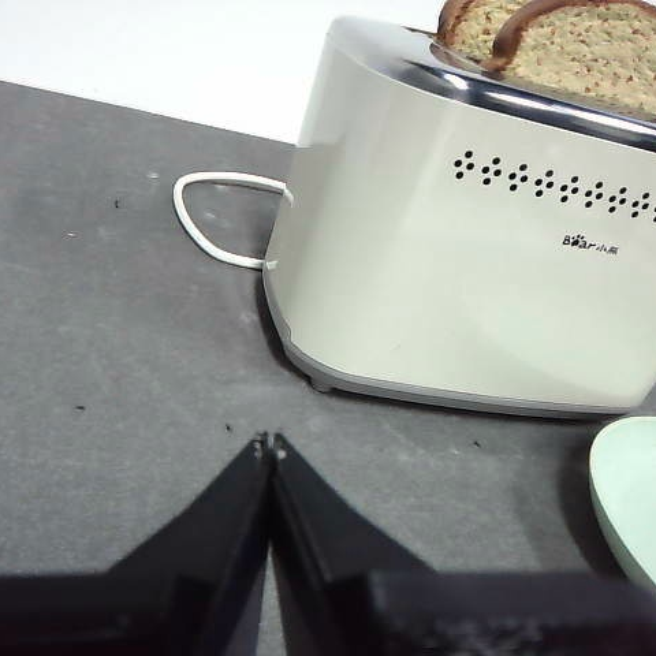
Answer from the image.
In the camera image, with column numbers increasing leftward, does the toaster have a smaller or larger column number than the gripper?

Smaller

Would cropping away the right half of this picture keep the toaster in view?

No

